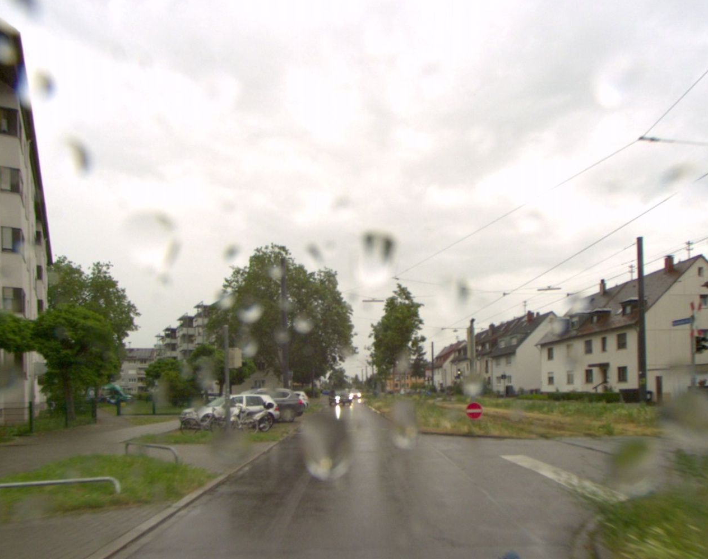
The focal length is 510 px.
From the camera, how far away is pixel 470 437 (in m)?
14.8

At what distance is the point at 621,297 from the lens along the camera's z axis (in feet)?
165

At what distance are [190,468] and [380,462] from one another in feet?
13.6

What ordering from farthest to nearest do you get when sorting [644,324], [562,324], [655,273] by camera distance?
1. [562,324]
2. [655,273]
3. [644,324]

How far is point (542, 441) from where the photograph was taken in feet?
47.0

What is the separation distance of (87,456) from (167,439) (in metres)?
3.29

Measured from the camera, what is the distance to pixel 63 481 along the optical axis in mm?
7985

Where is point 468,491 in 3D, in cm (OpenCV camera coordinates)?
(178, 327, 746)

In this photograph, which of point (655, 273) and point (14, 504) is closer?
point (14, 504)

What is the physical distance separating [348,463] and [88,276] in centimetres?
6827

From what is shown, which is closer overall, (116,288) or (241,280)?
(241,280)

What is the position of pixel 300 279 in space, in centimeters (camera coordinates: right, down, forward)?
(-665, 33, 6389)

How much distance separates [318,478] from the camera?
29.9ft

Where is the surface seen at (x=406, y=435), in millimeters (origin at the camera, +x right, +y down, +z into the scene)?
(1834, 5437, 17208)

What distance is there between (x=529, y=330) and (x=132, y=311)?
57305 mm

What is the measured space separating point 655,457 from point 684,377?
27.4m

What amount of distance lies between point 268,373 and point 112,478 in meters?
62.1

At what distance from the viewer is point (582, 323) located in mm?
52371

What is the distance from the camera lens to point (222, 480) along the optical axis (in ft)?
29.4

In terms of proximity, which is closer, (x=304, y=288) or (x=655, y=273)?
(x=655, y=273)

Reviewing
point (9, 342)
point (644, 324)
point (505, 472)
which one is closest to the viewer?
point (505, 472)

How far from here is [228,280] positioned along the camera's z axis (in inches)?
2554

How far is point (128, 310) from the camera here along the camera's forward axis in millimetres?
75719
